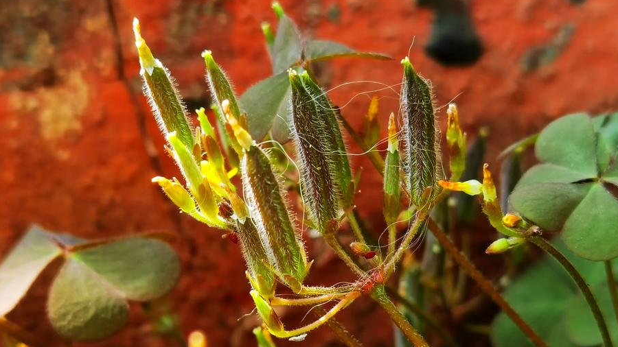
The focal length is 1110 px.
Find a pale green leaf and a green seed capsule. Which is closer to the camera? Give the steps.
Pale green leaf: at (134, 265), depth ≈ 11.3 cm
Green seed capsule: at (321, 154), depth ≈ 8.8 cm
Comparison: 8.8 < 11.3
Answer: green seed capsule
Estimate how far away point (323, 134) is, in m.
0.088
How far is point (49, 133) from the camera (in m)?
0.125
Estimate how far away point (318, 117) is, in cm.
8.8
